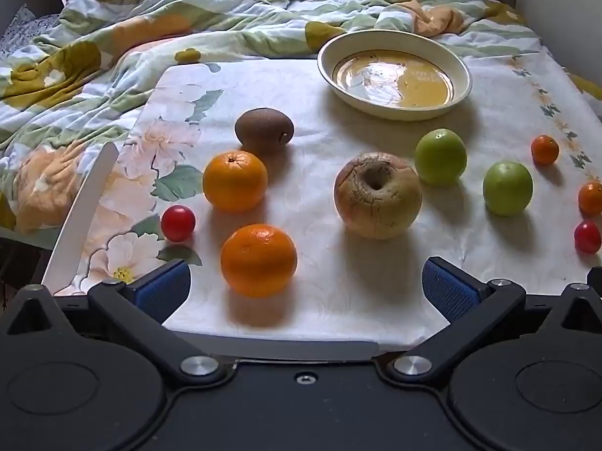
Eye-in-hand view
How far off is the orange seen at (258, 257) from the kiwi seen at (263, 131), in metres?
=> 0.143 metres
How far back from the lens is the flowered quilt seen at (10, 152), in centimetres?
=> 65.7 centimetres
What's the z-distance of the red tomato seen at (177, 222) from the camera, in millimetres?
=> 295 millimetres
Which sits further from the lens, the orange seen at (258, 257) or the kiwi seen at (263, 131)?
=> the kiwi
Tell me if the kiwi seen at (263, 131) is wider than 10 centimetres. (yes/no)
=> no
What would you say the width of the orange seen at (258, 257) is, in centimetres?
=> 5.6 centimetres
